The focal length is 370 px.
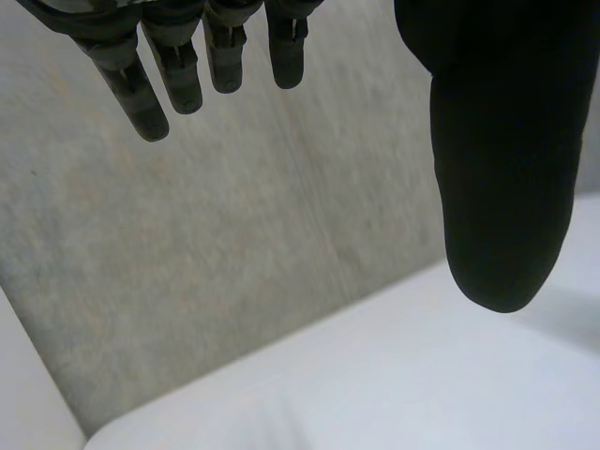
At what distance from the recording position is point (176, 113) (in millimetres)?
672

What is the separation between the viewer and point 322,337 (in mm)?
712

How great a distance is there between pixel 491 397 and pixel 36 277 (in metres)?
0.732

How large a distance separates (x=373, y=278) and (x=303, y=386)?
1.011ft

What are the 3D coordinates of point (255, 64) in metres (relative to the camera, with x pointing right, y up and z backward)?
(-0.086, 0.312, -0.698)

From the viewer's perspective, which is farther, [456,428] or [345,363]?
[345,363]

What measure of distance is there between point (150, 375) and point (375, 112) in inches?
27.30

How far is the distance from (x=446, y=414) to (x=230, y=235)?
47.2cm

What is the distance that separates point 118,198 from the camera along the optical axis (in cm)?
66.3

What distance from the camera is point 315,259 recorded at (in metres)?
0.768

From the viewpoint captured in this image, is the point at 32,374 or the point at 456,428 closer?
the point at 456,428

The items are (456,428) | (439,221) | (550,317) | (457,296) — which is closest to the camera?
(456,428)

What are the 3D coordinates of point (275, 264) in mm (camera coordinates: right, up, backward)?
(-52, -75, -748)

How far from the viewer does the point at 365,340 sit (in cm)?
64.1

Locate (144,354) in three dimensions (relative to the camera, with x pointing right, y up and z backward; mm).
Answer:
(-300, -244, -703)

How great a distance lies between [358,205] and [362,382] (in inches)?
14.49

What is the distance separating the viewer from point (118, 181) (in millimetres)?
660

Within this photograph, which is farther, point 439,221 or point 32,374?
point 439,221

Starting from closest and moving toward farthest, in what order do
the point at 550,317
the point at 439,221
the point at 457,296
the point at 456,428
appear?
the point at 456,428 → the point at 550,317 → the point at 457,296 → the point at 439,221

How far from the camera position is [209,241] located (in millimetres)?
711

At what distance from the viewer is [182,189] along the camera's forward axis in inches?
27.13

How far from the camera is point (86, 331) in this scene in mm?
673

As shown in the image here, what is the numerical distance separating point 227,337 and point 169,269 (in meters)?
0.180
